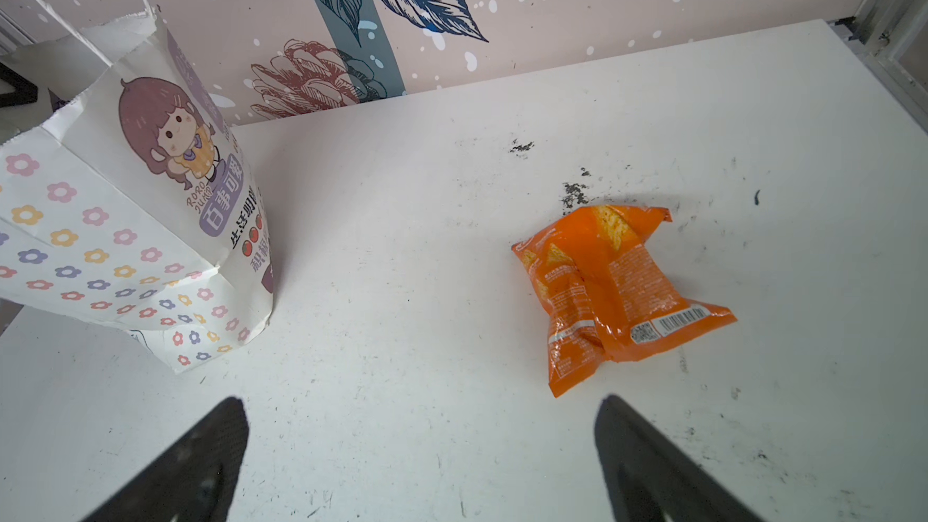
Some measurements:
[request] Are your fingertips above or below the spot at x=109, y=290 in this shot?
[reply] Below
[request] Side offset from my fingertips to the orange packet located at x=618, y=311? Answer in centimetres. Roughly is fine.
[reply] Right 14 centimetres
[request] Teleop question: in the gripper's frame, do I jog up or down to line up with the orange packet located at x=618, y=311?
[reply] Down
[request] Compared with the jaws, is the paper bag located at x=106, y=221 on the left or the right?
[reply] Left
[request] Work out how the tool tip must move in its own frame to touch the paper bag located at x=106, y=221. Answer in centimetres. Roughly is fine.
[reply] Left 21 centimetres / down 3 centimetres / forward 15 centimetres
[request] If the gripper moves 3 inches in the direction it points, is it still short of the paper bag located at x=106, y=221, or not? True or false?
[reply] True
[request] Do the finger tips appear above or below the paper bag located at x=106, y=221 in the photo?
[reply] Below
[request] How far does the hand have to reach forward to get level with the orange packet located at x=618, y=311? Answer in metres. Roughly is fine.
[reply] 0.13 metres
